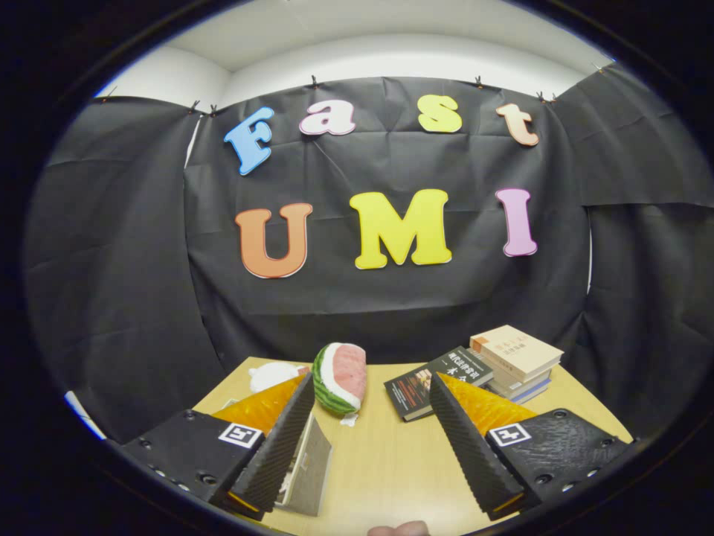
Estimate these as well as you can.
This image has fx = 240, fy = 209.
Estimate how far the toy watermelon slice at (341, 378) lies from the dark book at (413, 393) in the physical scene.
Answer:
19.0 centimeters
From where this photo was taken, how far away is the point at (566, 330)?
Answer:
75.4 centimeters
The point at (391, 158) — depth?
Answer:
79.9 centimeters
Give the depth of the toy watermelon slice at (341, 378) relative to the camera.
Answer:
53.4 centimeters
Find the real distance, not the image one, between the point at (566, 330) and the point at (419, 141).
Answer:
116.2 centimeters
What's the distance from my viewpoint to the point at (253, 346)?
Answer:
94.0 centimeters
